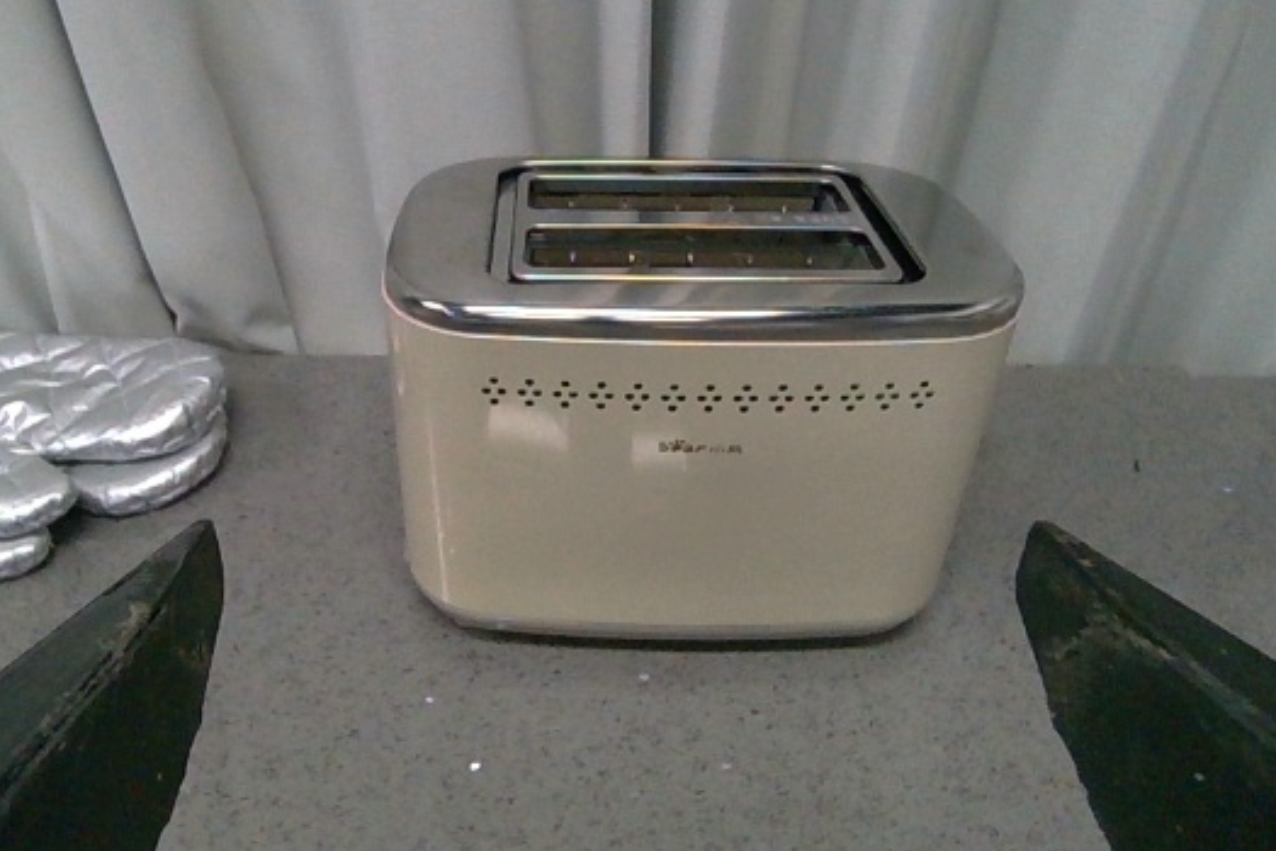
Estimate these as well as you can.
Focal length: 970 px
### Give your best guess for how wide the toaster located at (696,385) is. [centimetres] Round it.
23 centimetres.

